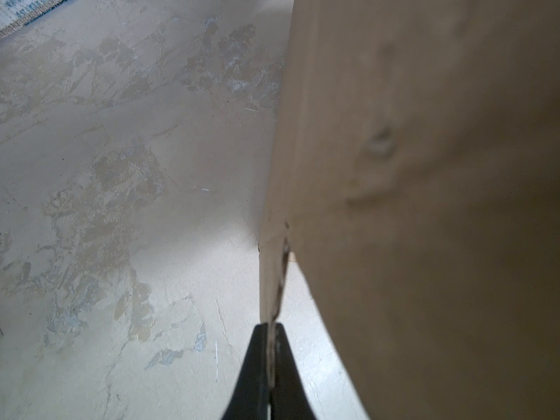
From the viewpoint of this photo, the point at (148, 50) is 308 millimeters away.
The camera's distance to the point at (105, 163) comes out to 282 millimeters.
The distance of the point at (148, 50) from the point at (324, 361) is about 430 millimeters.
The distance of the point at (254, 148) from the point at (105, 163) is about 187 millimeters.
